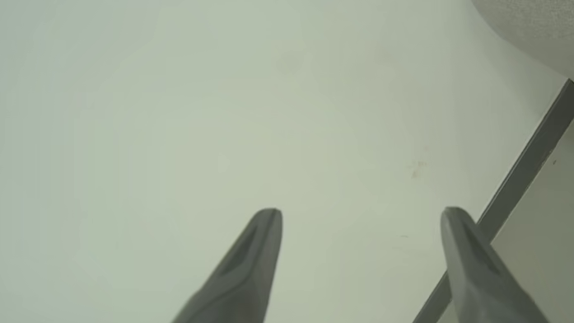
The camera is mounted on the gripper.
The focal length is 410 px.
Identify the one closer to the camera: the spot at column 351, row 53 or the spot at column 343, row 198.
The spot at column 351, row 53.
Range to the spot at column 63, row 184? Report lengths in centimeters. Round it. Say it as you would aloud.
Sixty-three centimetres.
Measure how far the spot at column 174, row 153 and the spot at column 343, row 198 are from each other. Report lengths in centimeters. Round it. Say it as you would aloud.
Twenty-six centimetres.
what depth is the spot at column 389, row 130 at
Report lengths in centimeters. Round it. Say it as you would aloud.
Fifty-nine centimetres.
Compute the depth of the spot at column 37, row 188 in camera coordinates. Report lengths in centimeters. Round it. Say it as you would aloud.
Sixty-three centimetres.
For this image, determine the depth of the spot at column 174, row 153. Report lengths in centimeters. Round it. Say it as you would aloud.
Sixty-one centimetres.
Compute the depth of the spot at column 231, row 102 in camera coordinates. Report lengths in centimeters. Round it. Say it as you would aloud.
Fifty-eight centimetres.
